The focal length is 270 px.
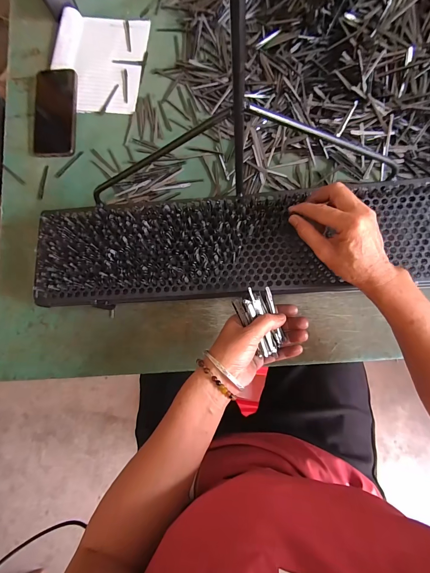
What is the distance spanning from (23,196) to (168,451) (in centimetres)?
49.1

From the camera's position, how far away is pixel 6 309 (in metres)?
0.454

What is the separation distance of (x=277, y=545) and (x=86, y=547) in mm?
191

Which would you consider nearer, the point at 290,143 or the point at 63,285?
the point at 63,285

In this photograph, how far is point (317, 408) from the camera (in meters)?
0.433

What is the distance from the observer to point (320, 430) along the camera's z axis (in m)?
0.420

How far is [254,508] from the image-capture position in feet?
0.760

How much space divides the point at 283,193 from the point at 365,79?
204mm

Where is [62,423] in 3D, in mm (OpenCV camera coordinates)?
(-591, 532, 1058)

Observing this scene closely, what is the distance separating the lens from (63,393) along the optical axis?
1.055 meters

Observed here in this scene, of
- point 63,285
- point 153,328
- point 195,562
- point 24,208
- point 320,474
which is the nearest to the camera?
point 195,562

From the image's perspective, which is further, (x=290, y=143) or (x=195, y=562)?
(x=290, y=143)

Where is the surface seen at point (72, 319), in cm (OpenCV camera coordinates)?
(-23.4, 5.4, 44.7)

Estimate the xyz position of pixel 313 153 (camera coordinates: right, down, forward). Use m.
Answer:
(0.164, -0.220, 0.451)

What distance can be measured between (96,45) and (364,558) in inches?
32.00

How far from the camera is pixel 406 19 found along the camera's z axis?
0.410m

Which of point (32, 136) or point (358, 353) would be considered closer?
point (358, 353)

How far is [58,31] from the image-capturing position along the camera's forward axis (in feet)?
1.726

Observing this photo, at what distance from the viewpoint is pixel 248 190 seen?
17.87 inches

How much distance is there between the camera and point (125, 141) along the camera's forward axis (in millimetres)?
495

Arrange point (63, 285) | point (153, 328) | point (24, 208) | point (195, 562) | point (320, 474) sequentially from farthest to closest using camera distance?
point (24, 208) > point (153, 328) > point (63, 285) > point (320, 474) > point (195, 562)

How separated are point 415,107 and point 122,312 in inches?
21.45

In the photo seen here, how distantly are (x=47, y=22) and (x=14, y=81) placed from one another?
15.6 cm
